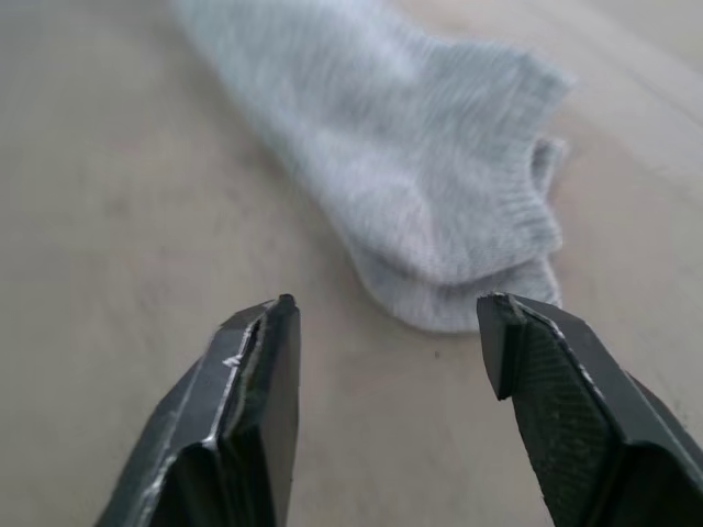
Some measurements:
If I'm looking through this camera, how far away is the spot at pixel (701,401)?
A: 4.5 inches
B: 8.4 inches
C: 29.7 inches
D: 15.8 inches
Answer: A
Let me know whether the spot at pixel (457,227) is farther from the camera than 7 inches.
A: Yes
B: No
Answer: B
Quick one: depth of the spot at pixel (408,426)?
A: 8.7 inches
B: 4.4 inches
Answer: B
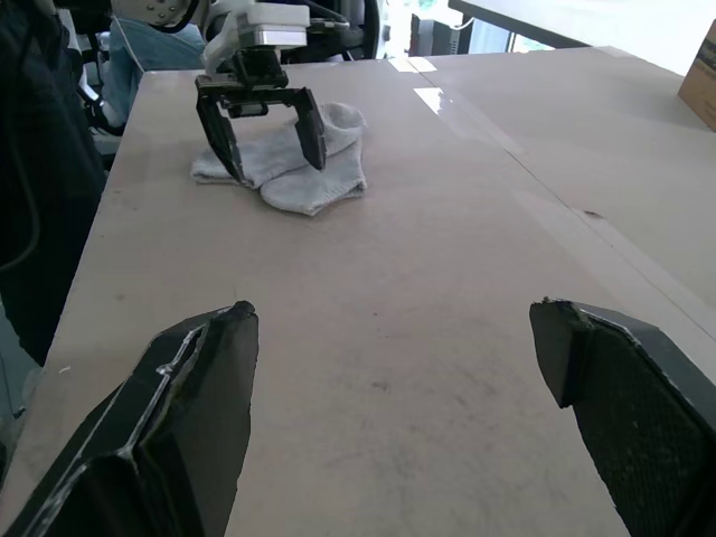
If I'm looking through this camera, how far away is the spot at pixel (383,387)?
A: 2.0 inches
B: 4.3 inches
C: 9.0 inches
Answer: C
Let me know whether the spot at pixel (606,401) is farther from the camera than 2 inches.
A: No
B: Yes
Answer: B
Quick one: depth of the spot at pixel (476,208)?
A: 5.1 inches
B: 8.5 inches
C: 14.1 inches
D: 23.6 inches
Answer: C
